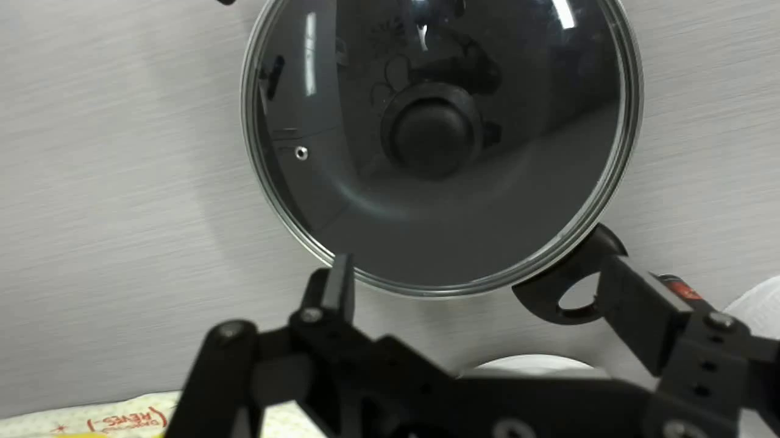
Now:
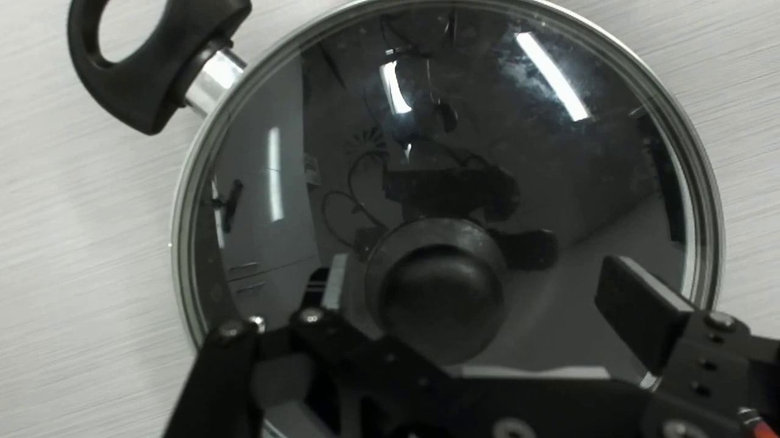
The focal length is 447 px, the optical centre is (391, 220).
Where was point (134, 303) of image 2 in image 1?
[195, 149]
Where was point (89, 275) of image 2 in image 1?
[160, 122]
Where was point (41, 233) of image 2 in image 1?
[122, 83]
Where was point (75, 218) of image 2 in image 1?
[149, 73]
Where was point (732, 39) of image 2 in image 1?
out of view
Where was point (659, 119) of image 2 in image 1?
[612, 26]
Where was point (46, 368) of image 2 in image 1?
[124, 194]
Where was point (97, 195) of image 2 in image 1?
[168, 55]
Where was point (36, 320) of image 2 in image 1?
[118, 155]
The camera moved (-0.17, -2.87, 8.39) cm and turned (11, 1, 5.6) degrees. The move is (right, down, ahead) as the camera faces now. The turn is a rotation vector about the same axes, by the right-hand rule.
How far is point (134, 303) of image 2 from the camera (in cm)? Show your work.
Same point in image 1: (195, 149)
Lens distortion: small
Without the rotation = (195, 149) rotated by (-11, -1, -5.6) degrees = (185, 255)
Disparity in x = 185 − 134 = 51 px
Pixels from centre = 185 − 391 = -206 px
Depth = (focal length × move right − pixels from centre × move ahead) ÷ disparity = (447 × (-0.17) − (-206) × 8.39) ÷ 51 = (-75.99 − (-1728.34)) ÷ 51 = 1652.35 ÷ 51 = 32.4 cm
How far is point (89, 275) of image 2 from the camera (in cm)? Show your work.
Same point in image 1: (160, 122)
Lens distortion: small
Without the rotation = (160, 122) rotated by (-11, -1, -5.6) degrees = (150, 232)
Disparity in x = 150 − 89 = 61 px
Pixels from centre = 150 − 391 = -241 px
Depth = (focal length × move right − pixels from centre × move ahead) ÷ disparity = (447 × (-0.17) − (-241) × 8.39) ÷ 61 = (-75.99 − (-2021.99)) ÷ 61 = 1946 ÷ 61 = 31.9 cm
